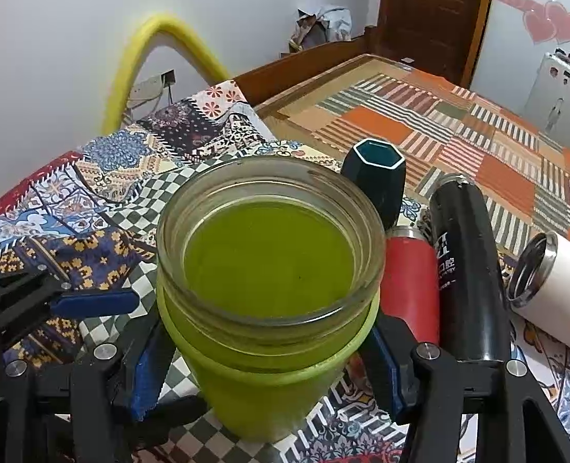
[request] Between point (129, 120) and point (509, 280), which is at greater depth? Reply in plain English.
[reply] When point (129, 120) and point (509, 280) are compared by camera distance, the farther is point (129, 120).
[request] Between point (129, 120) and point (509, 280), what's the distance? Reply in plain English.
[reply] In the real scene, point (129, 120) and point (509, 280) are separated by 1.359 m, point to point.
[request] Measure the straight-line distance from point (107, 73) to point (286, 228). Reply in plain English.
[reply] The vector from point (107, 73) to point (286, 228) has a length of 1.237 m.
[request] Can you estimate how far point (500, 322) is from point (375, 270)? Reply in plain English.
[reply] The direct distance between point (375, 270) and point (500, 322) works out to 0.177 m.
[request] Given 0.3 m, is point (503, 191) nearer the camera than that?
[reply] No.
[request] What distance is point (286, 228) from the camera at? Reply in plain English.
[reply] Point (286, 228) sits 0.101 m from the camera.
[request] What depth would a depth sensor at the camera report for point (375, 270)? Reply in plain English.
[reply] In this image, the depth of point (375, 270) is roughly 0.080 m.
